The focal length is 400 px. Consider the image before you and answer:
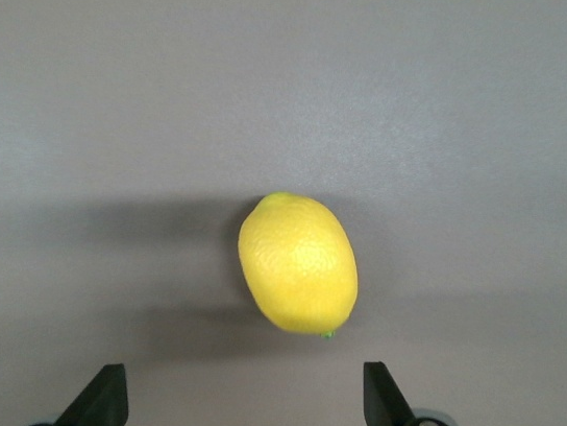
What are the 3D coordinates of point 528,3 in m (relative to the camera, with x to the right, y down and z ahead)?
(0.151, -0.129, 0.253)

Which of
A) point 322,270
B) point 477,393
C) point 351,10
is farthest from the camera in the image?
point 477,393

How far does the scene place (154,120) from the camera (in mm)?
259

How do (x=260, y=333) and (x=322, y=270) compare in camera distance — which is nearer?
(x=322, y=270)

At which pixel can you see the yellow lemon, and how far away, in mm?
(298, 265), 211 mm

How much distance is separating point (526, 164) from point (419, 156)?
69 mm

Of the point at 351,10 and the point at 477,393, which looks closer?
the point at 351,10

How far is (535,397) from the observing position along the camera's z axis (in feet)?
0.899

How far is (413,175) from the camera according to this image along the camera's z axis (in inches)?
10.31

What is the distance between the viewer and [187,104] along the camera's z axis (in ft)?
0.847

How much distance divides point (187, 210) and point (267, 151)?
2.56 inches

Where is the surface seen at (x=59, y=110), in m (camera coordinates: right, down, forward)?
(-0.146, -0.067, 0.258)

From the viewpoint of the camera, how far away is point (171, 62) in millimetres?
256

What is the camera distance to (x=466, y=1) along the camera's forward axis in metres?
0.253

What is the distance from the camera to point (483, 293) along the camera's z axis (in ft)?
0.880

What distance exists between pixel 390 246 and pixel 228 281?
109mm

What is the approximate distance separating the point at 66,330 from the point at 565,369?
340mm

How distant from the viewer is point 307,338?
10.66 inches
